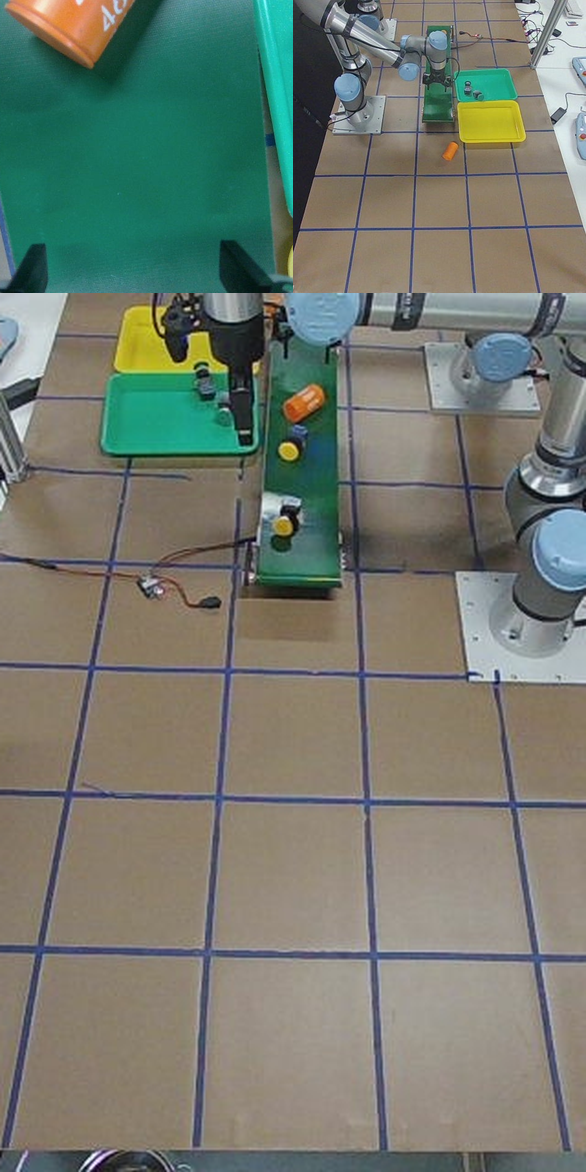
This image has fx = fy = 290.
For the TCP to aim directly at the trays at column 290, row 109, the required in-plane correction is 121 mm to the right and 79 mm up.
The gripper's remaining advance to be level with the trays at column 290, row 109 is 59 mm.
